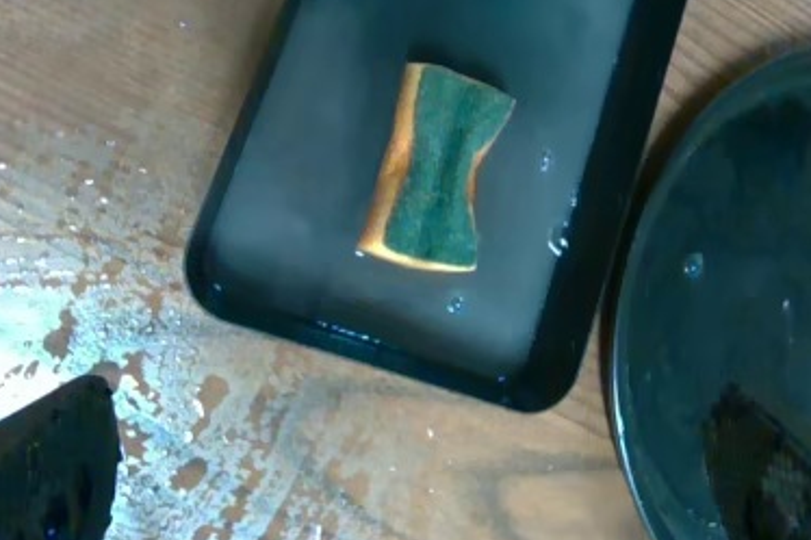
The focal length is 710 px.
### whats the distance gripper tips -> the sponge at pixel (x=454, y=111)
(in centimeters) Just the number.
24.0

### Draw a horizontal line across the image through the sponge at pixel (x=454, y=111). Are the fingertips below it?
yes

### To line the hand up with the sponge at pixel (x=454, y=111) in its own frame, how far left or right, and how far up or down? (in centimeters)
1.9 right / 4.8 down

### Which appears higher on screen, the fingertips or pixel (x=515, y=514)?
the fingertips

